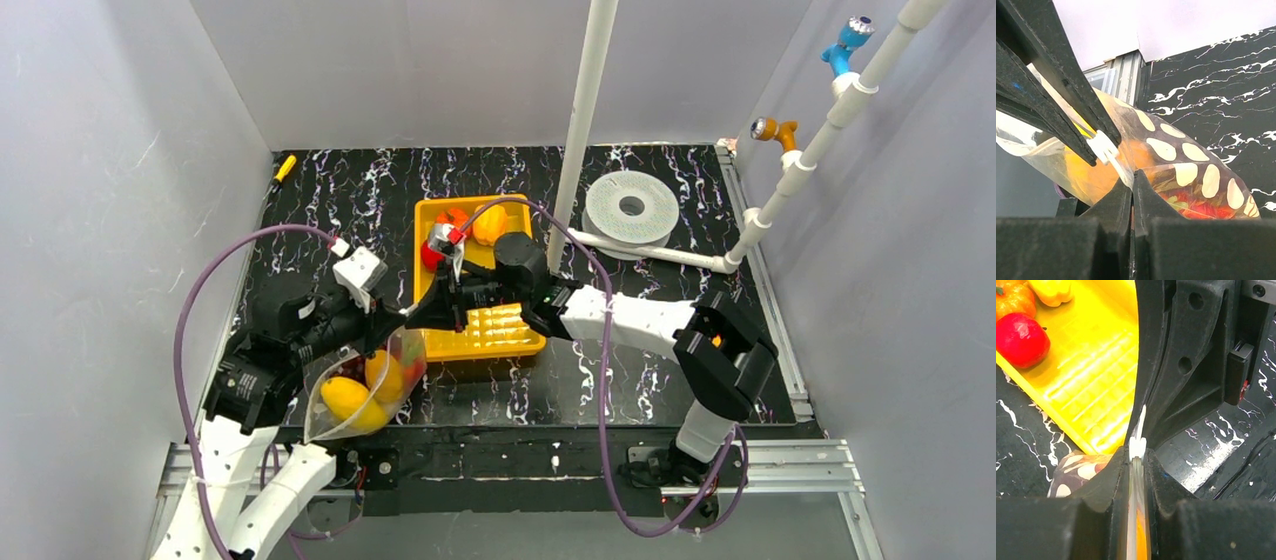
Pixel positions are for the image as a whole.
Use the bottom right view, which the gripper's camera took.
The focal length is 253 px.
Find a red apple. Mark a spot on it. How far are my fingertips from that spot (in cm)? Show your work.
Where the fingertips would meet: at (1136, 452), depth ≈ 14.9 cm
Red apple: at (1020, 339), depth ≈ 35.2 cm
Forward = object depth - fingertip depth = 35.2 - 14.9 = 20.3 cm
Right of the fingertips ≈ -16.6 cm
Down from the fingertips ≈ -13.5 cm
Distance = √(forward² + right² + down²) = √(20.3² + (-16.6)² + (-13.5)²) = 29.5 cm
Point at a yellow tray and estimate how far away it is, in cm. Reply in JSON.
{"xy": [1090, 367], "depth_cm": 42.8}
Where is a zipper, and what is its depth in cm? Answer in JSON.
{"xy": [1137, 445], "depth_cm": 14.0}
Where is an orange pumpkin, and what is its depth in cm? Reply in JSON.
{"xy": [1005, 297], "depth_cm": 38.3}
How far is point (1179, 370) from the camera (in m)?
0.136
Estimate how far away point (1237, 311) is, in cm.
12.7
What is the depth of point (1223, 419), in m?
0.434
